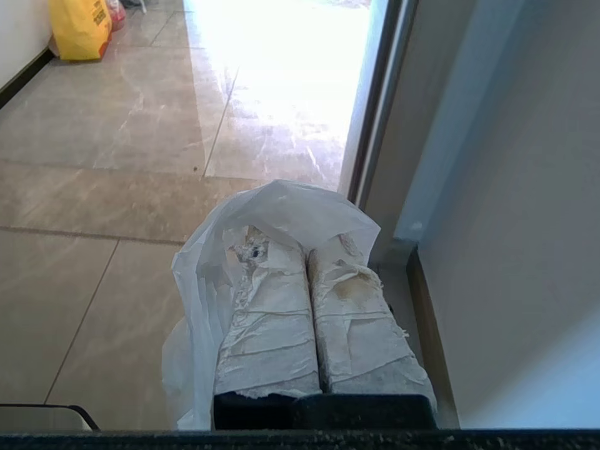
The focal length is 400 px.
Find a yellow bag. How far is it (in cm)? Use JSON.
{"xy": [80, 28], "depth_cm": 152.8}
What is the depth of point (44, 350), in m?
0.79
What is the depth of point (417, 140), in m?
0.70
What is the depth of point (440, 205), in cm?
79.1
